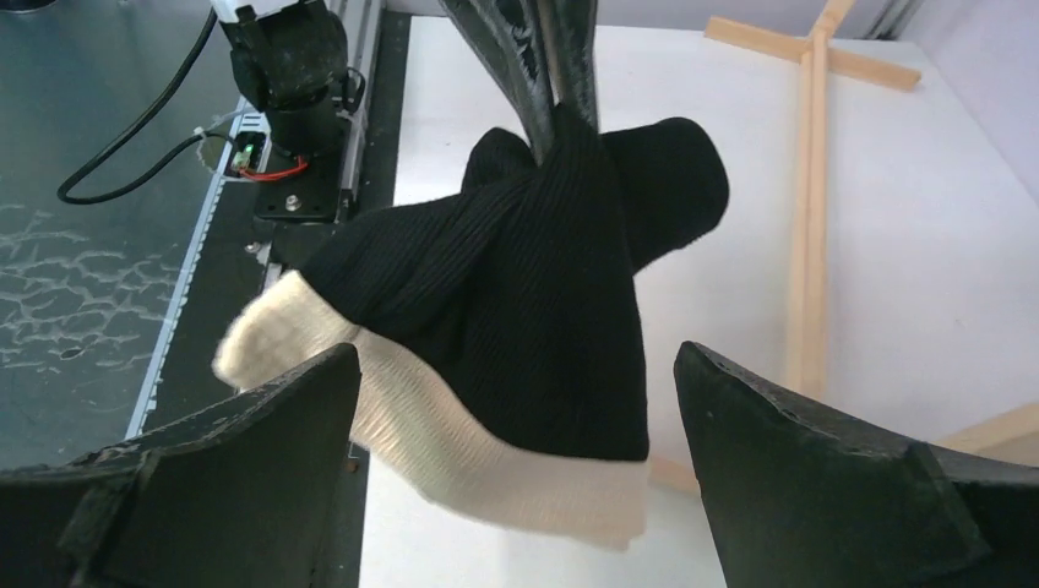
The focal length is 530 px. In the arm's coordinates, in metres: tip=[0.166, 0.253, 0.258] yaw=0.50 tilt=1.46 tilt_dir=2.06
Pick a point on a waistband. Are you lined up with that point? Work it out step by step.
Waistband: pixel (490, 453)
Going straight down, the gripper lands at: (518, 354)
Error right in the picture ≈ -0.008 m
Error up in the picture ≈ -0.021 m
Picture right, in the arm's axes = (cos(yaw), sin(yaw)) = (cos(0.50), sin(0.50)) = (0.878, 0.479)
Picture up, in the arm's axes = (-sin(yaw), cos(yaw)) = (-0.479, 0.878)
Move = error right · picture right + error up · picture up = -0.008 · (0.878, 0.479) + (-0.021) · (-0.479, 0.878) = (0.003, -0.022) m
Goal = tip + move = (0.166, 0.253) + (0.003, -0.022) = (0.169, 0.231) m
Distance to move = √(0.003² + (-0.022)²) = 0.022 m
Lined up (within 0.02 m)? 0.022 ≥ 0.02, so no
